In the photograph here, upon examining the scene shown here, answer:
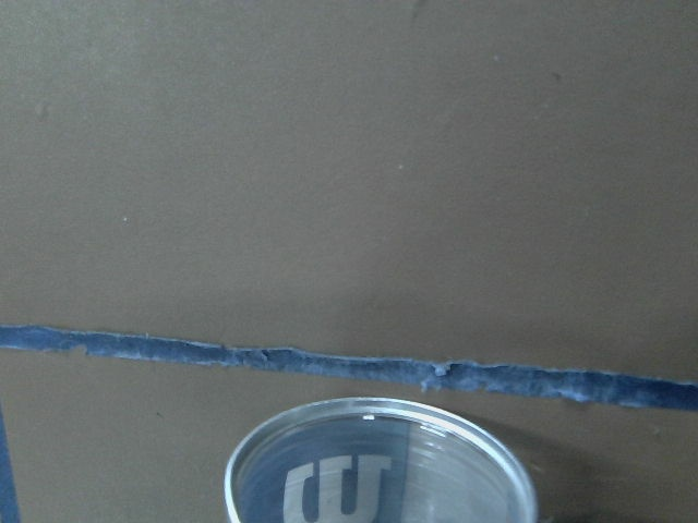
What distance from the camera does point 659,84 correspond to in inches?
5.13

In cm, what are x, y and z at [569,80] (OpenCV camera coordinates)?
(5.8, -4.9, 13.4)

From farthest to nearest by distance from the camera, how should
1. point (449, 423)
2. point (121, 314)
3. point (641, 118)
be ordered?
point (121, 314) > point (449, 423) > point (641, 118)

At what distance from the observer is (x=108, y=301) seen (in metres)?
0.178

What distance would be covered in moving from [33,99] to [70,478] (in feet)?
0.469

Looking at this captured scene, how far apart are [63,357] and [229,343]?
0.220 ft

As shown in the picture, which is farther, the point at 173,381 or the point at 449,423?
the point at 173,381

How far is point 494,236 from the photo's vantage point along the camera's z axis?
14.7 centimetres

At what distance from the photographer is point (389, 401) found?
161 millimetres

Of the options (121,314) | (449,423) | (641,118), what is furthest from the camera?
(121,314)

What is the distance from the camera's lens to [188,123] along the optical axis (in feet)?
0.520

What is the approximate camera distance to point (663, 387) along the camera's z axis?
5.73 inches

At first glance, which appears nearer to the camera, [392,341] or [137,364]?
[392,341]

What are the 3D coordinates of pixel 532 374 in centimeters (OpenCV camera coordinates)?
(5.5, 3.3, 15.2)

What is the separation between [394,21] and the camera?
0.140 m

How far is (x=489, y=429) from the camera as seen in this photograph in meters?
0.159

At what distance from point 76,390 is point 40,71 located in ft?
0.371

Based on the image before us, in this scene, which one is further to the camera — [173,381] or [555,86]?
[173,381]

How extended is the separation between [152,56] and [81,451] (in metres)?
0.148

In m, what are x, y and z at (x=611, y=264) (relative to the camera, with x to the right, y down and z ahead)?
(0.073, 0.000, 0.142)

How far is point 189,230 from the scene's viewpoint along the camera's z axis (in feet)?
0.545

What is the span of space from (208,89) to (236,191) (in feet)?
0.103

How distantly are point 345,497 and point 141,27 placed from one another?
16.2 cm
